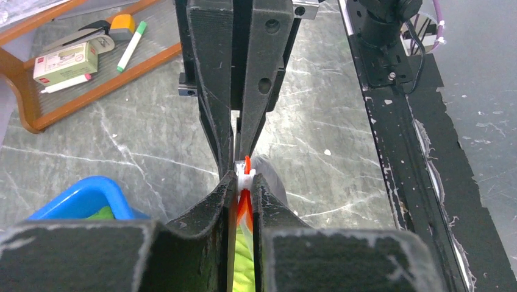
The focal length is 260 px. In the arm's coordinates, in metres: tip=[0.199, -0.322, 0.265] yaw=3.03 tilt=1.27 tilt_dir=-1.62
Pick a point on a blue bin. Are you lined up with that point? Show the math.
Blue bin: at (96, 193)
Going straight down, the gripper lands at: (287, 223)
Gap right in the picture ≈ -0.224 m
Gap up in the picture ≈ 0.026 m
Picture right, in the arm's axes = (cos(yaw), sin(yaw)) = (cos(3.03), sin(3.03)) = (-0.994, 0.111)
Picture up, in the arm's axes = (-sin(yaw), cos(yaw)) = (-0.111, -0.994)
Move = gap right × picture right + gap up × picture up = -0.224 × (-0.994, 0.111) + 0.026 × (-0.111, -0.994) = (0.220, -0.051) m
Target = tip + move = (0.199, -0.322) + (0.220, -0.051) = (0.419, -0.373) m
Length of the move = √(0.220² + (-0.051)²) = 0.226 m
Lined up (within 0.02 m)? 0.226 ≥ 0.02, so no
